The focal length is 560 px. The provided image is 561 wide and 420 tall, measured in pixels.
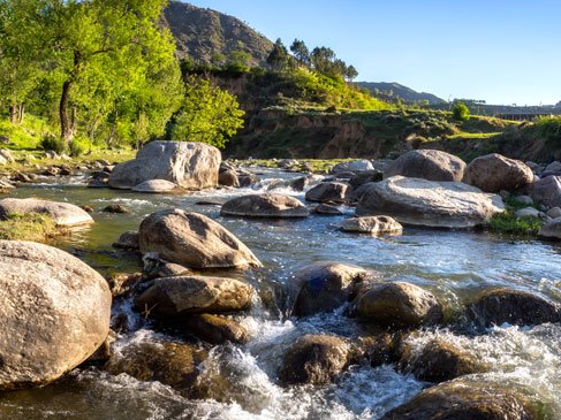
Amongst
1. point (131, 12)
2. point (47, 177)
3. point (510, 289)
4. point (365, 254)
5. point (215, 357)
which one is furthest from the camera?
point (131, 12)

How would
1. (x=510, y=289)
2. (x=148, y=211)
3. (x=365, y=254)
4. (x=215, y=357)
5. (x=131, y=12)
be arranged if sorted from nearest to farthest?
1. (x=215, y=357)
2. (x=510, y=289)
3. (x=365, y=254)
4. (x=148, y=211)
5. (x=131, y=12)

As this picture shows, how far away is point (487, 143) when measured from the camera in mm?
45813

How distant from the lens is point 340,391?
6.37 m

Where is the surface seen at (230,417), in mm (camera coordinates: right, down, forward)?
(-517, 2151, 5746)

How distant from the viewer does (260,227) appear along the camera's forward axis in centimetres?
1479

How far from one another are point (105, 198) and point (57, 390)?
47.8 ft

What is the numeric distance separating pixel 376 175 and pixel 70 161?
810 inches

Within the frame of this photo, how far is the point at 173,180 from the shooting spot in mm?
24262

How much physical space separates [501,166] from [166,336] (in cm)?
1471

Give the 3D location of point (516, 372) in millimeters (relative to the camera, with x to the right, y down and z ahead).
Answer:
(2768, 1910, 6667)

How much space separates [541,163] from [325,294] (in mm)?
33629

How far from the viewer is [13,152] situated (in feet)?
106

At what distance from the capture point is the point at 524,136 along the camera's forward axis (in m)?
42.7

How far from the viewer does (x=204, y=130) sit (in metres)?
50.8

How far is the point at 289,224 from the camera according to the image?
50.7 ft

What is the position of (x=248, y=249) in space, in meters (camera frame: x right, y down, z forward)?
(-0.63, 0.76, 10.80)

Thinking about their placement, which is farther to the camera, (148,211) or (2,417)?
(148,211)

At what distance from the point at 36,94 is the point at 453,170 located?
41.3 meters

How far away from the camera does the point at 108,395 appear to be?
233 inches

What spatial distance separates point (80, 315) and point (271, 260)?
4988mm

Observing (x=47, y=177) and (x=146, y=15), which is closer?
(x=47, y=177)

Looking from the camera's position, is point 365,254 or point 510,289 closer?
point 510,289
